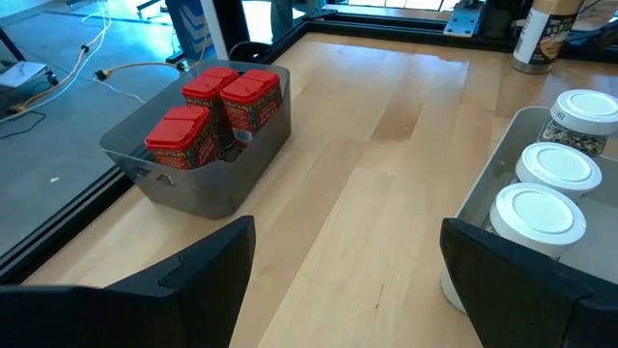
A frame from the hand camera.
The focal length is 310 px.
> To get the pale grey plastic tray at <591, 256> out of the picture by the shortest sideways route, do I slide it right or left?
Right
> If you covered the right half of this photo with your hand, would most of the pale grey plastic tray at <591, 256> still be visible?
No
